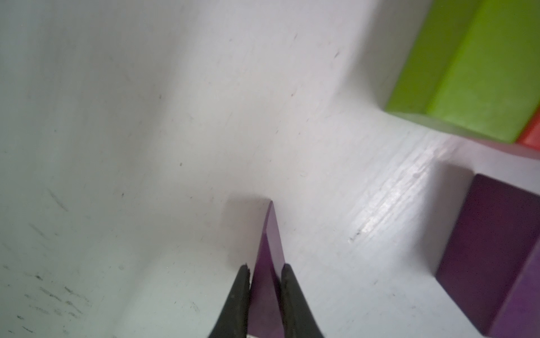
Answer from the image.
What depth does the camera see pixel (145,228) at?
12.6 cm
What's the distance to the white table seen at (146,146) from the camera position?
11.0 cm
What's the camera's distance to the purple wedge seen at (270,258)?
8.4 cm
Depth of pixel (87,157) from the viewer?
11.8 cm
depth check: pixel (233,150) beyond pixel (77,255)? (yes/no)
no
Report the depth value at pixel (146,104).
10.3 cm
